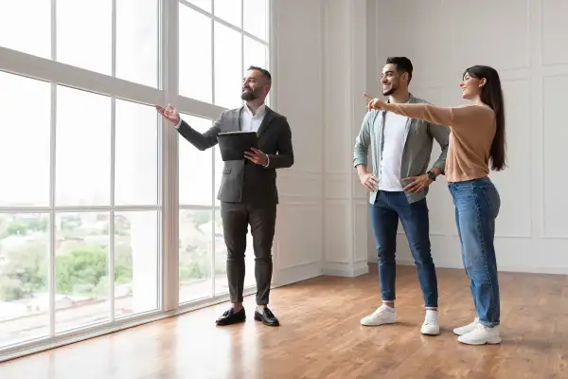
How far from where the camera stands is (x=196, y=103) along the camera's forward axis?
3736 mm

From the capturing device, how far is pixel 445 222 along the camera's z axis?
20.3 ft

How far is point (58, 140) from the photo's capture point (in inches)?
108

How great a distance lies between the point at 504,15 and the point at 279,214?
3207mm

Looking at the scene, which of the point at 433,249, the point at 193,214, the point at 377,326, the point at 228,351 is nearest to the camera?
the point at 228,351

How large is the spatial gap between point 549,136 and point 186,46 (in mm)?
3812

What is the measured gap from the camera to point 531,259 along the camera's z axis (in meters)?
5.80

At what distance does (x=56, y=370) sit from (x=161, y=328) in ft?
2.69

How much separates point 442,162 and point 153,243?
1.64m

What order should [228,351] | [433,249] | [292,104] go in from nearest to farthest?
[228,351] < [292,104] < [433,249]

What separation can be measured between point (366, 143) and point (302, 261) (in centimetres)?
214

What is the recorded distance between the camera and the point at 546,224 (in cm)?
576

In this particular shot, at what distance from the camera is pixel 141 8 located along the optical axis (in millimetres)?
3312

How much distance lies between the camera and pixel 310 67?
17.5 ft

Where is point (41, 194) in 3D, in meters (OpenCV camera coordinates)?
(-1.09, 0.02, 2.66)

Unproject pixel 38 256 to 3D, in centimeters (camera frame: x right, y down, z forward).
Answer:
(-110, 30, 265)

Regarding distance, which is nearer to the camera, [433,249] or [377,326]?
[377,326]

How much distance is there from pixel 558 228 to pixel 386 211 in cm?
338

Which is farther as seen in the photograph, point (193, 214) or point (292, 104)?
point (292, 104)

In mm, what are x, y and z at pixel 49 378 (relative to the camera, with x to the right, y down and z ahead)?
(-865, 697, 2191)

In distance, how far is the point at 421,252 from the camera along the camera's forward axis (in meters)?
2.96

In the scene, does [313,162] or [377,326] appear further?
[313,162]

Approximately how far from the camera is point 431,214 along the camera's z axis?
20.5ft
